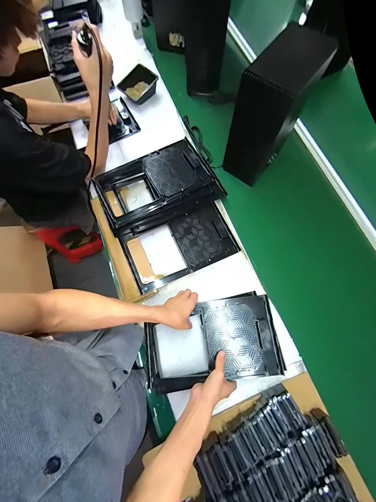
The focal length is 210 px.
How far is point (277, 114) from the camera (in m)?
0.558
